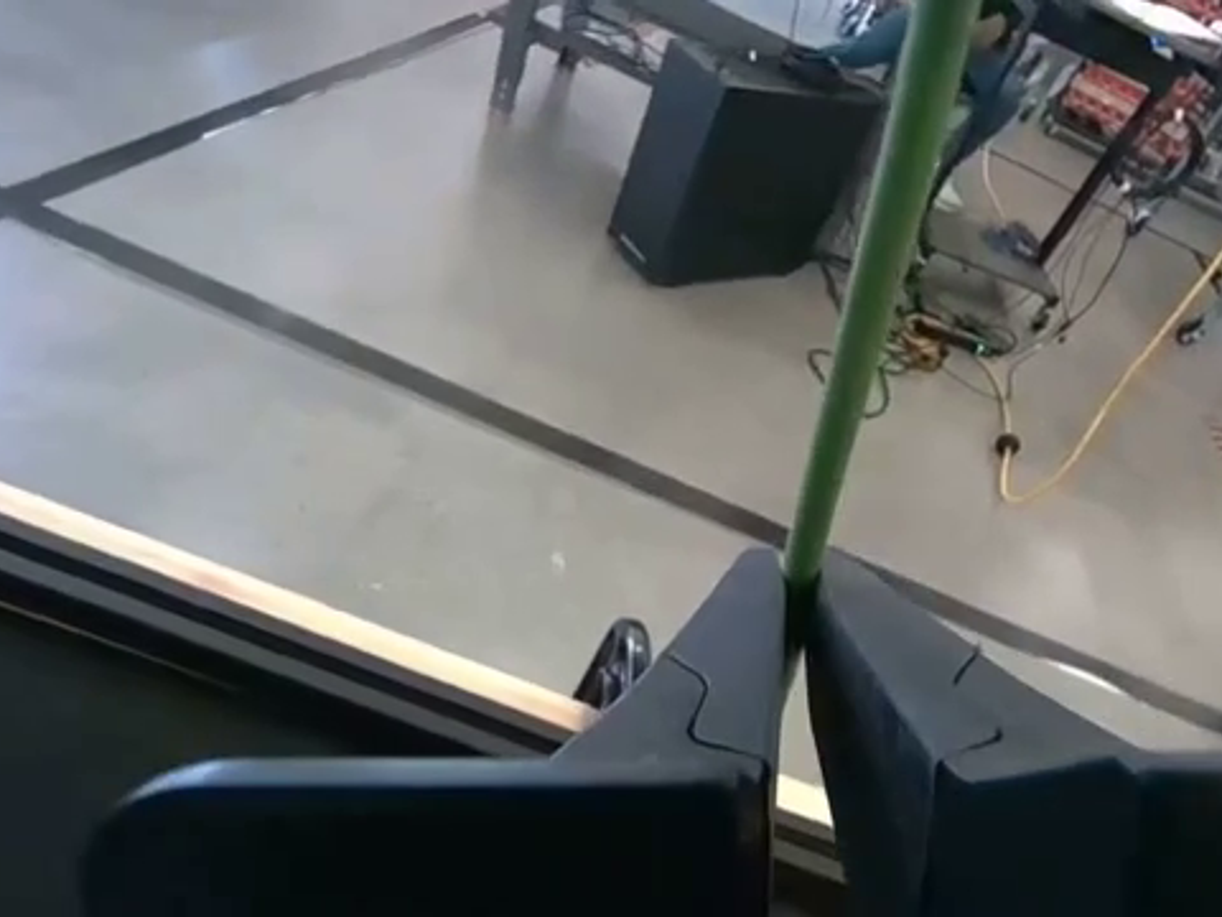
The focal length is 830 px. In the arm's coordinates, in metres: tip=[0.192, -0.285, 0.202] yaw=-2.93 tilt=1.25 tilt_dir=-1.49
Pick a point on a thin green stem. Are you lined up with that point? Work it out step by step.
Thin green stem: pixel (874, 281)
Going straight down, the gripper lands at: (808, 591)
Gap right in the picture ~ -0.010 m, ignoring height (the point only appears right of the landing spot because of the viewpoint)
Gap up in the picture ~ 0.004 m
Picture right, in the arm's axes = (cos(yaw), sin(yaw)) = (cos(-2.93), sin(-2.93)) = (-0.978, -0.210)
Picture up, in the arm's axes = (-sin(yaw), cos(yaw)) = (0.210, -0.978)
Move = gap right * picture right + gap up * picture up = -0.010 * (-0.978, -0.210) + 0.004 * (0.210, -0.978) = (0.011, -0.002) m
New position = tip + move = (0.192, -0.285) + (0.011, -0.002) = (0.203, -0.287) m
Length of the move = sqrt(0.011**2 + (-0.002)**2) = 0.011 m
Lined up (within 0.02 m)? 0.011 < 0.02, so yes
